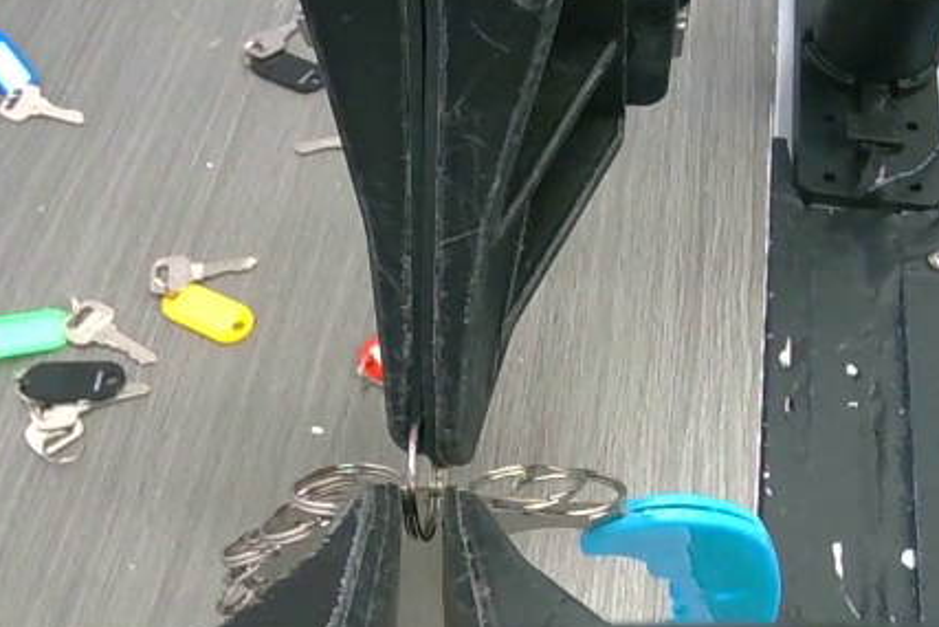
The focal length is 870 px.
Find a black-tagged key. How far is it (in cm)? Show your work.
Location: (51, 381)
Endpoints: (18, 382), (126, 382)
Size in the image = 126 − 18 = 108 px
True size ≈ 5.0 cm
Distance = focal length × true size / size in the image = 870 × 5.0 / 108 = 40.3 cm
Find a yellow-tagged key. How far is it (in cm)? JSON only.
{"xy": [203, 311], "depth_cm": 40.9}
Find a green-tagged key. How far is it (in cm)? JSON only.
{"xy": [3, 337], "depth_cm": 40.3}
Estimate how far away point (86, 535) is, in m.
0.364
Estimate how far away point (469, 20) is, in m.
0.118
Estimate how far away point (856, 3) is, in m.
0.410
